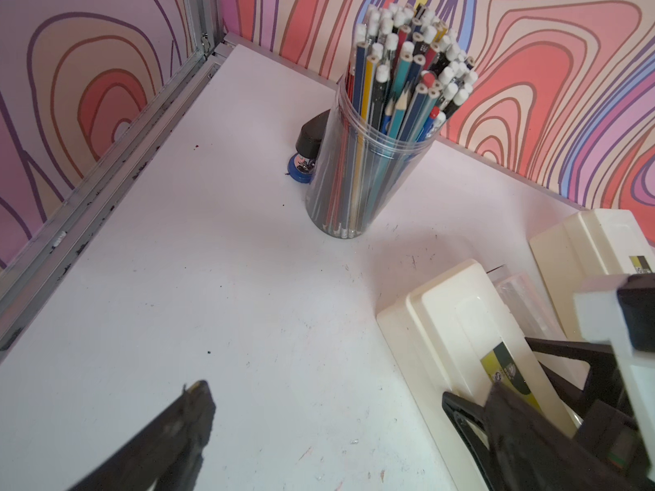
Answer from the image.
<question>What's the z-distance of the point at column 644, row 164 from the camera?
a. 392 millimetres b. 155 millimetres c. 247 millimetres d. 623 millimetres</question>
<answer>a</answer>
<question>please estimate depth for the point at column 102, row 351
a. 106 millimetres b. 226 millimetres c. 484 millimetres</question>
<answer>b</answer>
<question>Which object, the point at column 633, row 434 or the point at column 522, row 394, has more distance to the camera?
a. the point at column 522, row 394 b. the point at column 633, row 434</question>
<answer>a</answer>
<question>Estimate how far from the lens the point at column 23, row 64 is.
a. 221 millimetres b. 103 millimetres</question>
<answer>a</answer>
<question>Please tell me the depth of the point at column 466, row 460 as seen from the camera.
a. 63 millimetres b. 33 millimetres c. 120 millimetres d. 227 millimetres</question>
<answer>d</answer>
